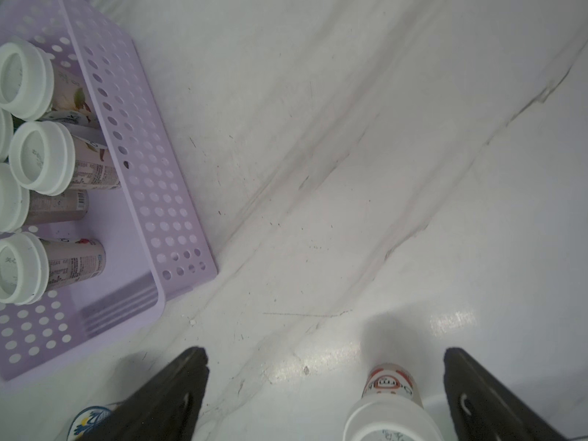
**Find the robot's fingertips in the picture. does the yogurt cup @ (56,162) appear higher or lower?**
higher

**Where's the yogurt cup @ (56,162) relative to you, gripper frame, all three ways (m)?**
left 0.264 meters, up 0.027 meters and forward 0.173 meters

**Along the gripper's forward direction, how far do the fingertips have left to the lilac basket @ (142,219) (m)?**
0.129 meters

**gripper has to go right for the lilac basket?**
no

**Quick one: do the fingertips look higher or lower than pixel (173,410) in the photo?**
higher

